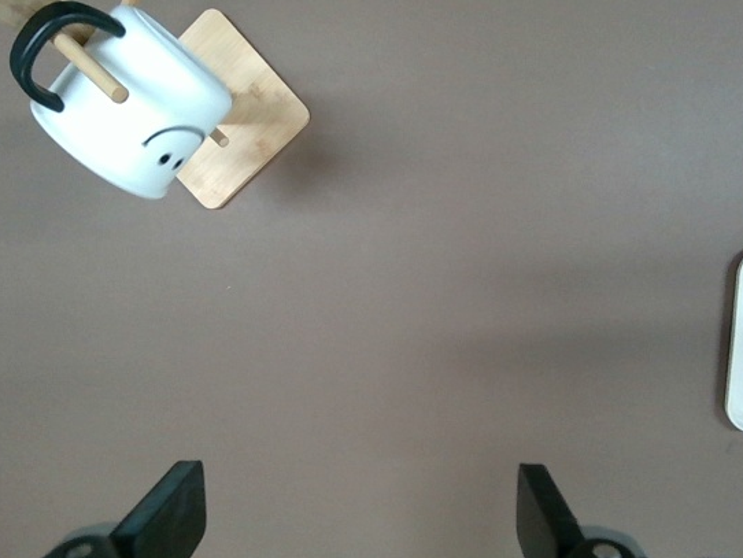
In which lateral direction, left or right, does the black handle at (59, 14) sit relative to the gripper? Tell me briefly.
To line up with the black handle at (59, 14), the gripper must shift left.
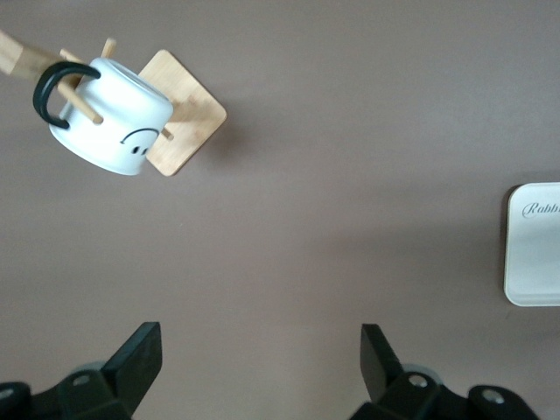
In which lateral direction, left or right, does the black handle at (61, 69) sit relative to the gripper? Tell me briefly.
To line up with the black handle at (61, 69), the gripper must shift left.
